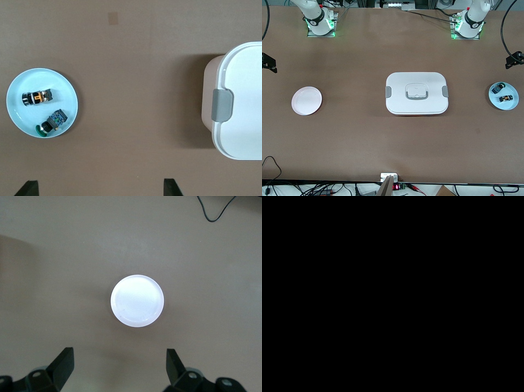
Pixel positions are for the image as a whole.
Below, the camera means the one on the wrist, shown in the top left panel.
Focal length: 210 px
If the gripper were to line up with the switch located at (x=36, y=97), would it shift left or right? left
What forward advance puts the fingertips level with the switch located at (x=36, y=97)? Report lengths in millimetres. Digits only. 365
